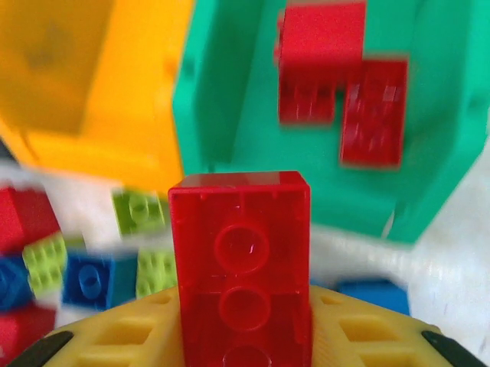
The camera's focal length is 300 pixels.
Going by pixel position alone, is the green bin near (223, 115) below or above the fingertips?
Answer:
above
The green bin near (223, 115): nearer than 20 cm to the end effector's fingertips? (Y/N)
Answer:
Y
